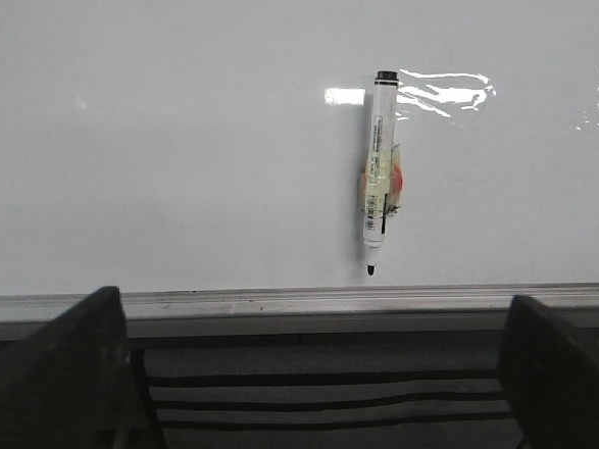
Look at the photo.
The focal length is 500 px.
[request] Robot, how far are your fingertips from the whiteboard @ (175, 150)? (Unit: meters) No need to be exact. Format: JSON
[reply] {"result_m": 0.25}
